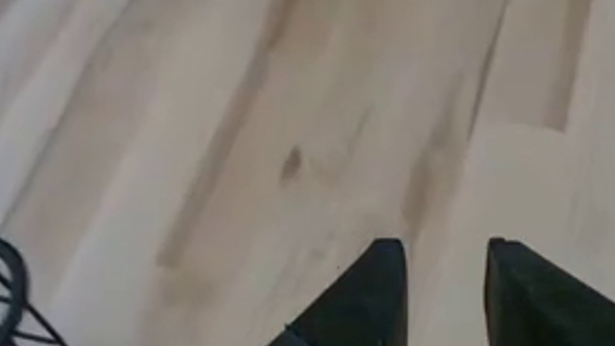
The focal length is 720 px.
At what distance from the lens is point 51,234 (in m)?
0.38

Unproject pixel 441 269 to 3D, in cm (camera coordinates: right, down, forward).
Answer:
(6.0, 4.3, 31.3)

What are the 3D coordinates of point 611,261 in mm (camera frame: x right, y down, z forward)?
(130, 38, 295)

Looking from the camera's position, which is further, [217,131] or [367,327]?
[217,131]

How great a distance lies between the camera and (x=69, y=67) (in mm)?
434

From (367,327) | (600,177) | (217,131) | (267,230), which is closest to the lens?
(367,327)

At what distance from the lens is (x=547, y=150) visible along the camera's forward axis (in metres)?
0.33

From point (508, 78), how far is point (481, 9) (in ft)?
0.16

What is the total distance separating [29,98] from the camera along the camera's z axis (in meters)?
0.43

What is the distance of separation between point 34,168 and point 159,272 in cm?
10.6

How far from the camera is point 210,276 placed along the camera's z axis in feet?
1.12

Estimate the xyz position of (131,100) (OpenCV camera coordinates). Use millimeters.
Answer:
(-97, -41, 409)

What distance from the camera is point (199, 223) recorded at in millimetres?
357

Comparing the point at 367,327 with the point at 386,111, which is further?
the point at 386,111

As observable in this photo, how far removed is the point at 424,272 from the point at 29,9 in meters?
0.31

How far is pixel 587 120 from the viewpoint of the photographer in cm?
33.2

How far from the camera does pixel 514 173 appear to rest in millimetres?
327

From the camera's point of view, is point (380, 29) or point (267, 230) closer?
point (267, 230)

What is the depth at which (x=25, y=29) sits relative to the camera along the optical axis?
461mm

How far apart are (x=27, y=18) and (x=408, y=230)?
290 mm

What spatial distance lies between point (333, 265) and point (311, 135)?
73 millimetres

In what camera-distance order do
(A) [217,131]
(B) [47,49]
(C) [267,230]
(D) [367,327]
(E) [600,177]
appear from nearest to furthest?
(D) [367,327]
(E) [600,177]
(C) [267,230]
(A) [217,131]
(B) [47,49]

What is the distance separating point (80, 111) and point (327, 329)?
0.37 meters
